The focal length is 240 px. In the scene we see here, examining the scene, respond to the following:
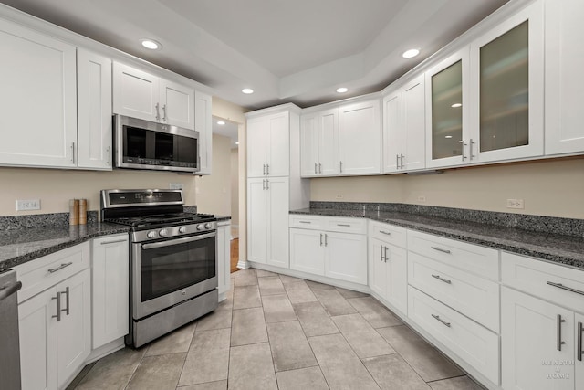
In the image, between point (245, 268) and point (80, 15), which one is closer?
point (80, 15)

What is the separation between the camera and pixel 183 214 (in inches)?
110

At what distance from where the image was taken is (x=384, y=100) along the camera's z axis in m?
3.13

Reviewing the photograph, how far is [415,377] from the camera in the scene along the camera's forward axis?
1663mm

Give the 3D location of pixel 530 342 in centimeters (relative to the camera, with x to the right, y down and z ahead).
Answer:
(125, 78, 128)

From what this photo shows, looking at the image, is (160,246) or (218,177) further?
(218,177)

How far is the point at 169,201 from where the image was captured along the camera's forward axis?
112 inches

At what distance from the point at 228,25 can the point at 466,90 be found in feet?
7.43

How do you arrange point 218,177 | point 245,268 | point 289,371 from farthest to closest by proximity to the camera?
point 218,177, point 245,268, point 289,371

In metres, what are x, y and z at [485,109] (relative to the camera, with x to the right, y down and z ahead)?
(1.48, -0.65, 1.86)

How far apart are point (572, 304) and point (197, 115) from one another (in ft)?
10.9

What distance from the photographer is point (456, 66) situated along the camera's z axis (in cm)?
210

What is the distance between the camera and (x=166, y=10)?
215 centimetres

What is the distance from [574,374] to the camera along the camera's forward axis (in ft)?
3.69

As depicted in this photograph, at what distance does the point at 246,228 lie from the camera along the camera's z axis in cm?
402

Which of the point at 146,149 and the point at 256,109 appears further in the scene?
the point at 256,109

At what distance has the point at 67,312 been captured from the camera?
5.07 ft

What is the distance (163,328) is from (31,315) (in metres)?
1.03

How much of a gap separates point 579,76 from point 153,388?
3105mm

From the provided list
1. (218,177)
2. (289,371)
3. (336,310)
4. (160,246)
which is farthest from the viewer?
(218,177)

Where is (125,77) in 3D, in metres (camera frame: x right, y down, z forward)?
(-1.54, -1.09, 2.25)

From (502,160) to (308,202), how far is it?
107 inches

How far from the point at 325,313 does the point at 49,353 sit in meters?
2.11
